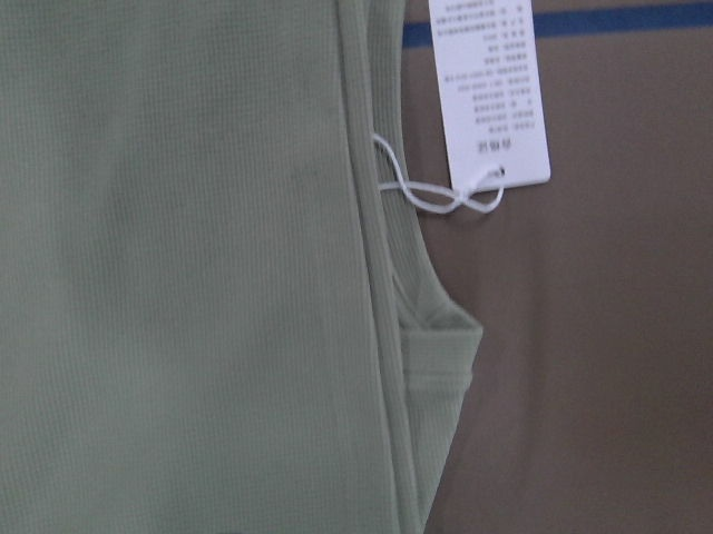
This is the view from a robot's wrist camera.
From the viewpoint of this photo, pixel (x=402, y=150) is 21.1 centimeters away.
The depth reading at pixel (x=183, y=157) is 20.6 centimeters.
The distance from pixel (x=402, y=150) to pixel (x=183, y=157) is 8.8 centimeters.
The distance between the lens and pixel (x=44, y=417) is 21.9 centimeters.
